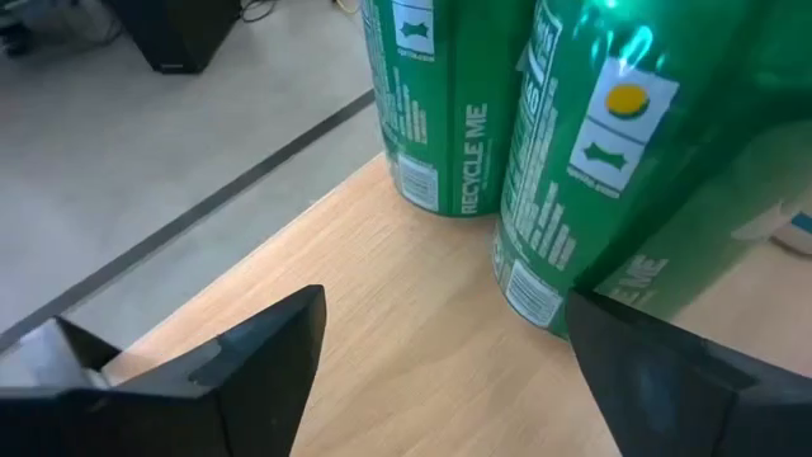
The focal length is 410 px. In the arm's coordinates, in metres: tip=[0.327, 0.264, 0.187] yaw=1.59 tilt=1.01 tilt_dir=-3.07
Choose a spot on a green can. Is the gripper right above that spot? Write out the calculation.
Green can: at (444, 43)
Going straight down, the gripper lands at: (449, 364)
Offset right in the picture ≈ 0.003 m
Offset up in the picture ≈ 0.048 m
Picture right, in the arm's axes = (cos(yaw), sin(yaw)) = (cos(1.59), sin(1.59)) = (-0.019, 1.000)
Picture up, in the arm's axes = (-sin(yaw), cos(yaw)) = (-1.000, -0.019)
Move = offset right · picture right + offset up · picture up = 0.003 · (-0.019, 1.000) + 0.048 · (-1.000, -0.019) = (-0.048, 0.002) m
New position = tip + move = (0.327, 0.264) + (-0.048, 0.002) = (0.279, 0.266) m
Length of the move = √((-0.048)² + 0.002²) = 0.048 m
Lined up (within 0.02 m)? 0.048 ≥ 0.02, so no
